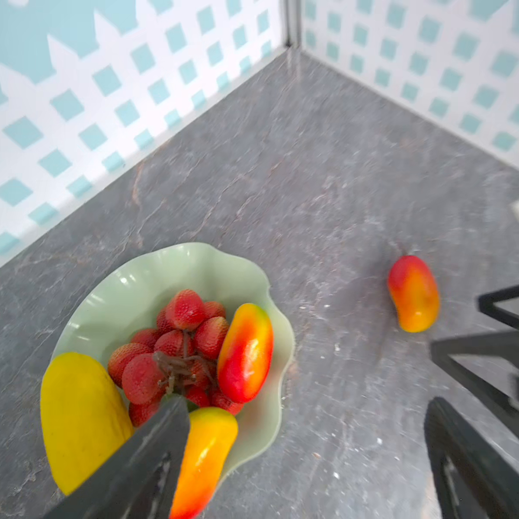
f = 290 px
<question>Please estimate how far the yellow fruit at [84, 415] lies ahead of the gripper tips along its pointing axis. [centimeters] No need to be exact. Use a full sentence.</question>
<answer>Along where the gripper points, the separation between its tips and the yellow fruit at [84, 415] is 8 centimeters.</answer>
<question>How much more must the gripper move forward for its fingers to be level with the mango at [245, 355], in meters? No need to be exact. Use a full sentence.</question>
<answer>The gripper's remaining advance to be level with the mango at [245, 355] is 0.12 meters.</answer>
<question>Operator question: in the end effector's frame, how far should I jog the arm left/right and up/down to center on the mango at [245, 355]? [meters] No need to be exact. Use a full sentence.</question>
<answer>In the end effector's frame, pointing the fingers straight at the mango at [245, 355] calls for a shift of 0.05 meters left and 0.10 meters down.</answer>
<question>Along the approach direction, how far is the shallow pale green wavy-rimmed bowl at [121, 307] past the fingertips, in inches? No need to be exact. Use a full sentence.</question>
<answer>The forward offset of the shallow pale green wavy-rimmed bowl at [121, 307] from the gripper's fingertips along the gripper's pointing direction is 8 inches.</answer>
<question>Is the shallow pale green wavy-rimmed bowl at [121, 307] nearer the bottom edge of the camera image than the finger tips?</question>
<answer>No.</answer>
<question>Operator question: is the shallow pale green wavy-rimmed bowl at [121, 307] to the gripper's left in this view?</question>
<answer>Yes.</answer>
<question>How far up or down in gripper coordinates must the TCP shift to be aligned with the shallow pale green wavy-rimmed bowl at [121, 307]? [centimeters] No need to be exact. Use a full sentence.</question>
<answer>The up/down offset of the shallow pale green wavy-rimmed bowl at [121, 307] from the tool axis, in the gripper frame, is 10 centimeters down.</answer>
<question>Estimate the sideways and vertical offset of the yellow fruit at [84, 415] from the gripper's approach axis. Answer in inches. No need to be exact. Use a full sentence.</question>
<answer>To line the gripper up with the yellow fruit at [84, 415] in its own frame, it should move 7 inches left and 5 inches down.</answer>
